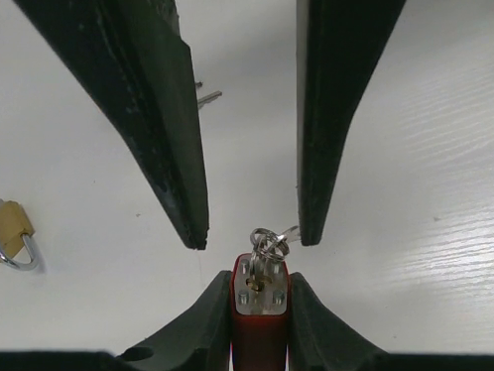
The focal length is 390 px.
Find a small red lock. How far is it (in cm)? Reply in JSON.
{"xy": [259, 310], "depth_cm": 11.3}
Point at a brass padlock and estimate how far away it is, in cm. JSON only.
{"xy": [7, 230], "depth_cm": 36.2}
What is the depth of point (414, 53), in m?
0.261
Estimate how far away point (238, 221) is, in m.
0.291
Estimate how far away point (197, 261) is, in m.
0.300
